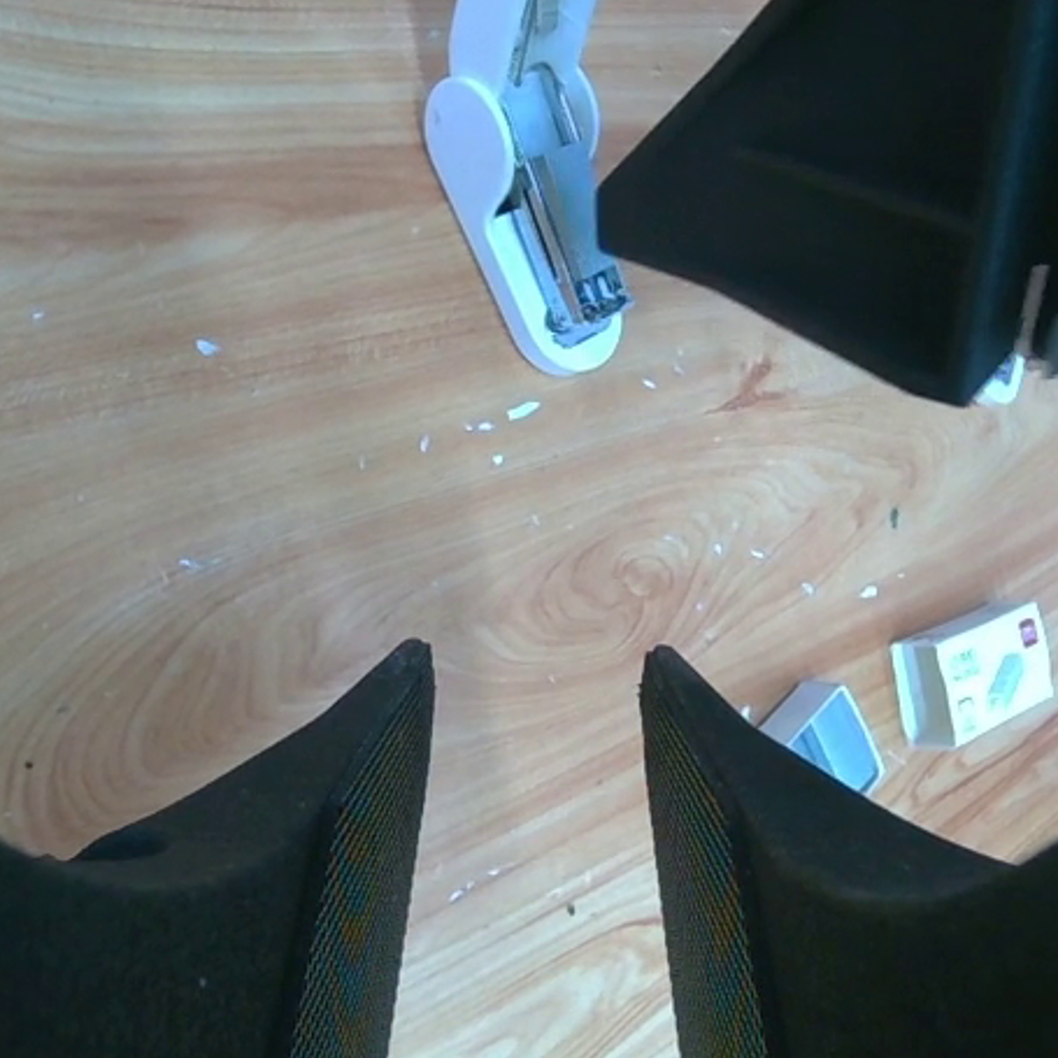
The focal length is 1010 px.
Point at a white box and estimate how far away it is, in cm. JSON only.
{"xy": [975, 677], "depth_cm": 28.7}
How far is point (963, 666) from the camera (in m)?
0.284
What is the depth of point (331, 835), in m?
0.080
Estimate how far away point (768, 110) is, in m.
0.149
